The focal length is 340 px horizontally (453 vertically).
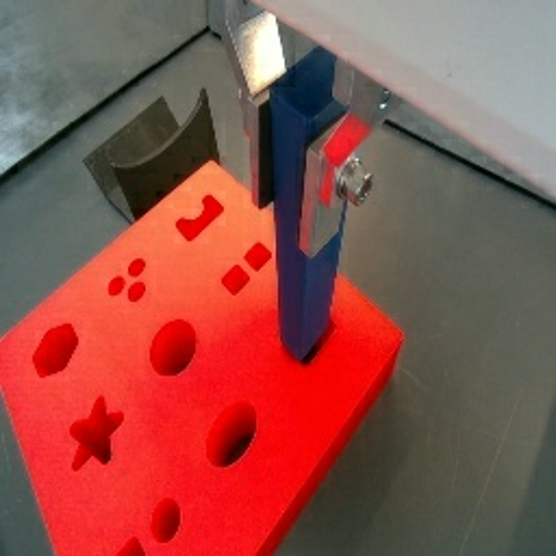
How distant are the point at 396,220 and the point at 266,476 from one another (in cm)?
24.2

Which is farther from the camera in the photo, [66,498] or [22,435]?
[22,435]

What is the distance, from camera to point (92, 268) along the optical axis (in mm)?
298

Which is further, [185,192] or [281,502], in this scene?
[185,192]

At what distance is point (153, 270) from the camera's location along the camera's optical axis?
290mm

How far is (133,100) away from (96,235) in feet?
0.694

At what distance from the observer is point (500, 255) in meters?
0.322

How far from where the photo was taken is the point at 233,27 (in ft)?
0.363

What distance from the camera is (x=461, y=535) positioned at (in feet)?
0.732

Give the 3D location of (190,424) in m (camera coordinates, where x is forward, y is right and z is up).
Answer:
(0.225, -0.054, -0.072)

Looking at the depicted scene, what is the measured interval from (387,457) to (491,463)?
72 millimetres

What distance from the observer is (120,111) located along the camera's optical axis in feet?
1.667

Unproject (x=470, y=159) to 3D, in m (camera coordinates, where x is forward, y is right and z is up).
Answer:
(0.378, 0.223, 0.102)

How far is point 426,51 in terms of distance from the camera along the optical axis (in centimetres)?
6.3

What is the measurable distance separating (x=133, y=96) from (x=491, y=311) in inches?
20.58

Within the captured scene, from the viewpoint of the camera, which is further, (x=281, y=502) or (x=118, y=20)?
(x=118, y=20)

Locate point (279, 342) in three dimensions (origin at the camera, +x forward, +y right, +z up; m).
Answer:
(0.247, 0.005, -0.034)

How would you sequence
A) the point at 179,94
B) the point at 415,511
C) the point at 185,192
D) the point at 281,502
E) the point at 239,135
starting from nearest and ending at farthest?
1. the point at 281,502
2. the point at 415,511
3. the point at 185,192
4. the point at 239,135
5. the point at 179,94

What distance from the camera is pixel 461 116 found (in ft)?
0.206

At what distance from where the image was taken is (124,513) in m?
0.204

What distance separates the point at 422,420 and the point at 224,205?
0.708 ft

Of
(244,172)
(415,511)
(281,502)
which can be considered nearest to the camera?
(281,502)

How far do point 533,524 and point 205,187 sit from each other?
32.2cm
